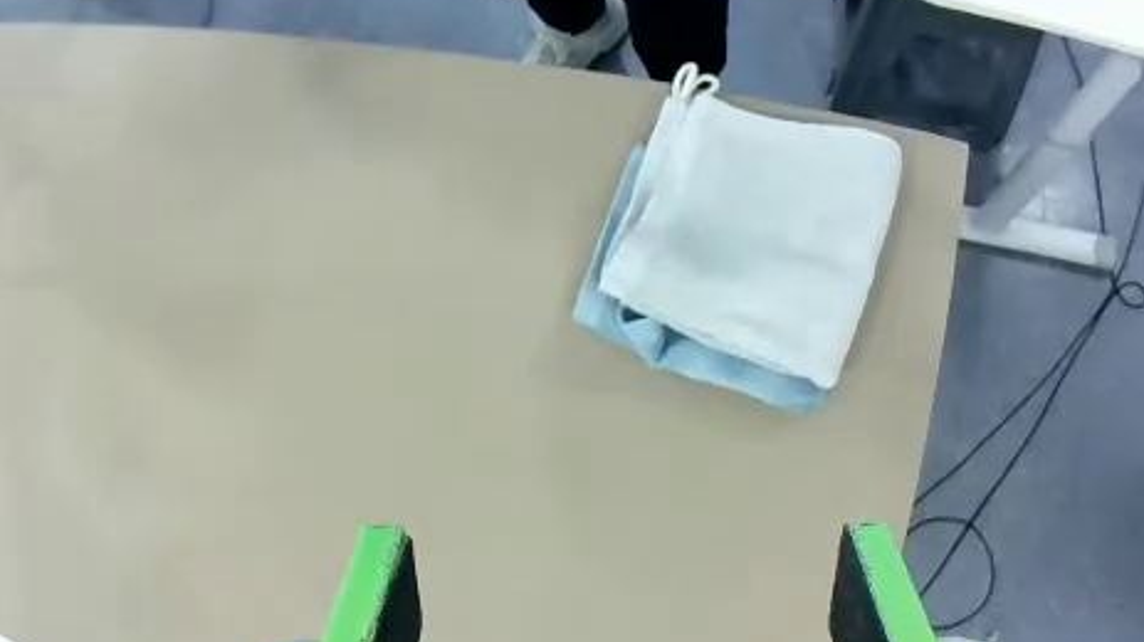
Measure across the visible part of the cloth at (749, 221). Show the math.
Physical span ≈ 19.7 cm
Opposite edges: (694, 379), (784, 123)
Span in pixels = √((784 − 694)² + (379 − 123)²) = 271 px
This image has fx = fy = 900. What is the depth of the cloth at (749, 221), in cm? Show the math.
Depth = focal length × physical span / span in pixels = 900 × 19.7 / 271 = 65.4 cm
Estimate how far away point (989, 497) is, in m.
1.42
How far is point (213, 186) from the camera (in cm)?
71.6
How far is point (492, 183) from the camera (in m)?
0.68
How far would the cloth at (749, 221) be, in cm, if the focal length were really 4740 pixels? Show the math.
Depth = focal length × physical span / span in pixels = 4740 × 19.7 / 271 = 344.6 cm
